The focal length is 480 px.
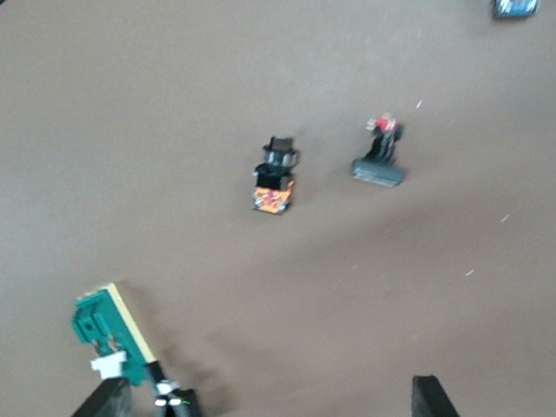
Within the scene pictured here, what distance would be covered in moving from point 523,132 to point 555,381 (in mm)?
276

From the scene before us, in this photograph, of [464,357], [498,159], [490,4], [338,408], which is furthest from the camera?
[338,408]

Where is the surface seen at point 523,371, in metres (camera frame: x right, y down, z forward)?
(0.270, 0.180, 0.510)

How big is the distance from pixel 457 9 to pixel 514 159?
0.509 feet

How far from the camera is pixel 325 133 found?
1.632 feet

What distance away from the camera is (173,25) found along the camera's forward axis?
0.51 m

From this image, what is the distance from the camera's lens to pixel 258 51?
1.620ft

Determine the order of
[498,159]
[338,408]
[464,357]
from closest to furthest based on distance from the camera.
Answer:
[498,159], [464,357], [338,408]

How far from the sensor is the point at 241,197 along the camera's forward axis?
1.742ft

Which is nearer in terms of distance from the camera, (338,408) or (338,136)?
(338,136)

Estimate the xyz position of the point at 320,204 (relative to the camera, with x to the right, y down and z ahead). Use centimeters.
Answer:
(4.6, -0.4, 51.5)

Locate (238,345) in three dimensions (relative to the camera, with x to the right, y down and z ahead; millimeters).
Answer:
(-47, 163, 573)

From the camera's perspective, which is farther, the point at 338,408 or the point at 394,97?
the point at 338,408

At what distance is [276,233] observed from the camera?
0.53 meters

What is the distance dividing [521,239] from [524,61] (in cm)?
17.6

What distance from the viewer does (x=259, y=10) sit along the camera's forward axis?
0.48 meters

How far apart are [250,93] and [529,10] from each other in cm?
27.1

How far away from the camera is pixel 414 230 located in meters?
0.50

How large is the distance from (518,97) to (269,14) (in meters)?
0.26

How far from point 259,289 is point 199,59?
0.26 meters

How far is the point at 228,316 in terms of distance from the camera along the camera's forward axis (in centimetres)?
56.7

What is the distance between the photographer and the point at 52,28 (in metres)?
0.53

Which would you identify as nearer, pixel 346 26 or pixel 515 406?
pixel 346 26
